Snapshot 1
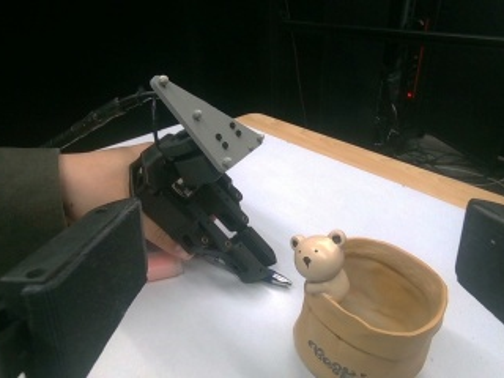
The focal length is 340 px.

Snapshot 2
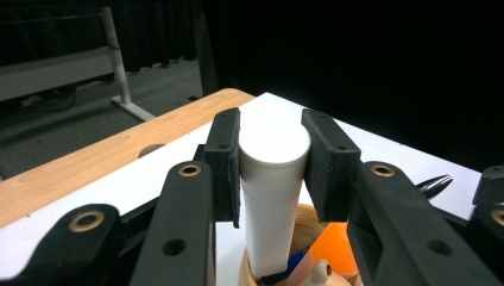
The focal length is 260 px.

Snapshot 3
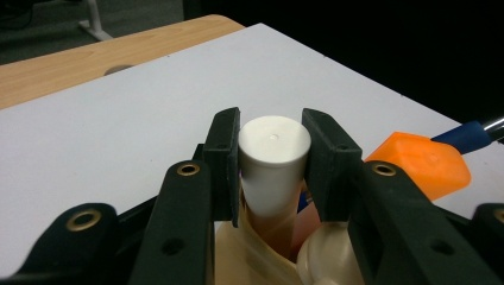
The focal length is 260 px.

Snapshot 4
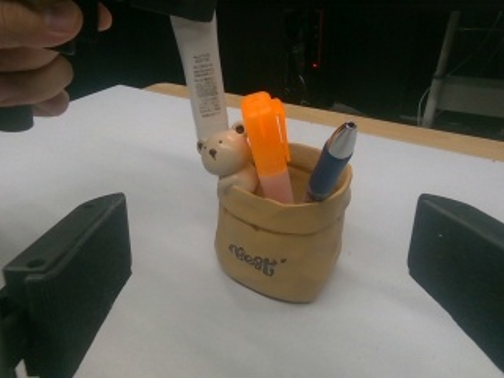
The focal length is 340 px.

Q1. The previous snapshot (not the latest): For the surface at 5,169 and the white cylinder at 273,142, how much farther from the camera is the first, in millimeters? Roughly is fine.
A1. 83 millimetres

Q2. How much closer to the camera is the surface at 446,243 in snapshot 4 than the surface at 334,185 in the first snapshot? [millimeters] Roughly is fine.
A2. 359 millimetres

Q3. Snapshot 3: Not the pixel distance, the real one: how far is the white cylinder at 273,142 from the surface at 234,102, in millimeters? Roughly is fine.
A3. 190 millimetres

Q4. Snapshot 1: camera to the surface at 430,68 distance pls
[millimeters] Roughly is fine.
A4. 1787 millimetres

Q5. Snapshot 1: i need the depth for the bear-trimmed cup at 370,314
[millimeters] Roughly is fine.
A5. 243 millimetres

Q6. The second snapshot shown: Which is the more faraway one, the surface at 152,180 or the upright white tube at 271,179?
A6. The surface at 152,180

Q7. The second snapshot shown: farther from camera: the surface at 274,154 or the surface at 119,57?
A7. The surface at 119,57

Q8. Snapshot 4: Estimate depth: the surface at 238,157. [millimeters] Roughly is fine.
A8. 183 millimetres

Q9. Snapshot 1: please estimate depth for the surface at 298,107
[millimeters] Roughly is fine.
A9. 1568 millimetres

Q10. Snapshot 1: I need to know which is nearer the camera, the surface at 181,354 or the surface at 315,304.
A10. The surface at 315,304

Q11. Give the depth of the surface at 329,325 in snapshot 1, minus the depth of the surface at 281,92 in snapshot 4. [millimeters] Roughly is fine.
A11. -1450 millimetres

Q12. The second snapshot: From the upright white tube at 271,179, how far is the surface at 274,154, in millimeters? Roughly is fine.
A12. 8 millimetres

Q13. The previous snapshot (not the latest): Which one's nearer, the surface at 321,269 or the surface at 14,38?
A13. The surface at 321,269

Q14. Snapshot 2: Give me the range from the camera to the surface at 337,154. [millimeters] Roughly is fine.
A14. 70 millimetres

